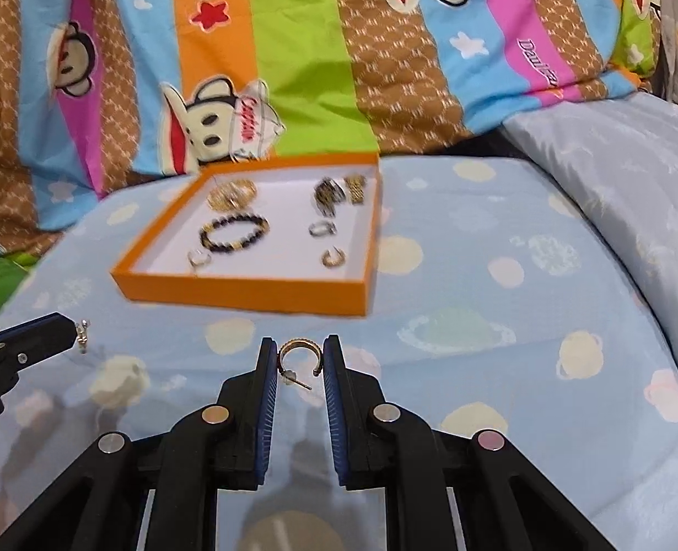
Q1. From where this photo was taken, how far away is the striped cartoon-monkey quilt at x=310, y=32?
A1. approx. 44.6 cm

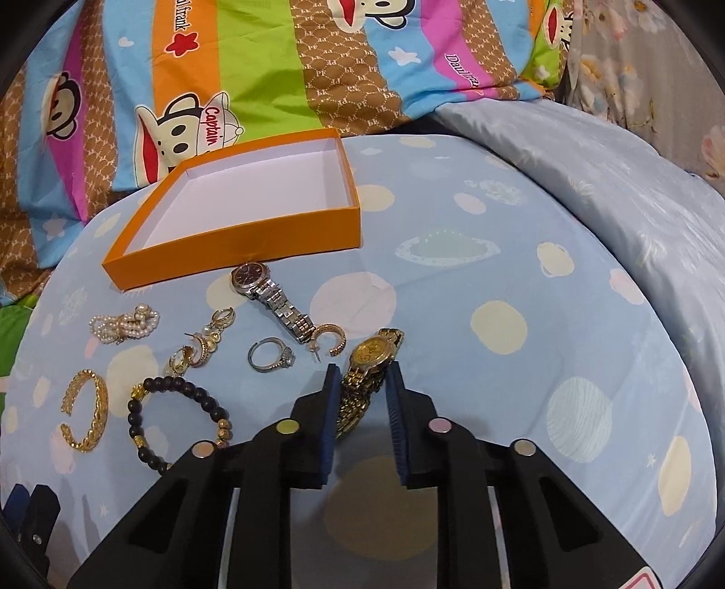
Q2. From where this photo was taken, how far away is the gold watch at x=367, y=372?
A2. approx. 12.0 cm

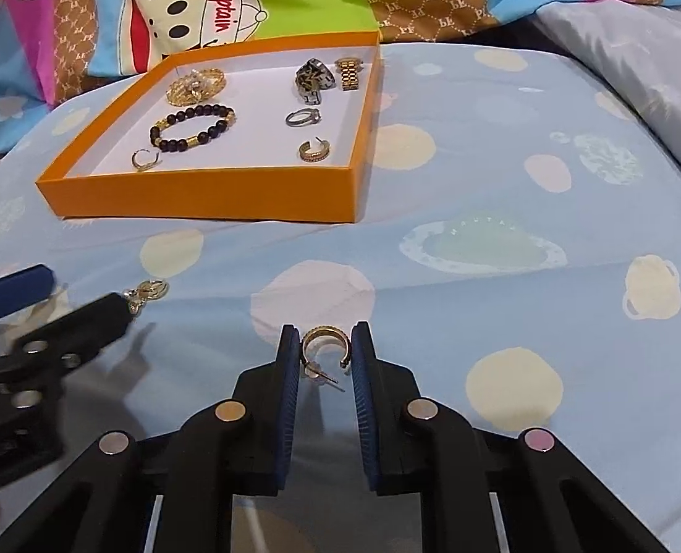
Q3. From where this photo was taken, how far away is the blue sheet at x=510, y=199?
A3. approx. 17.7 cm

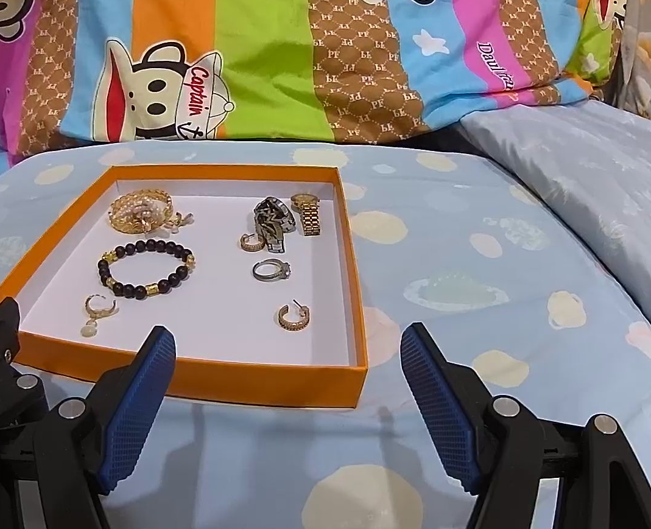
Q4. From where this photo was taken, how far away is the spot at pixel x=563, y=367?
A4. approx. 19.2 cm

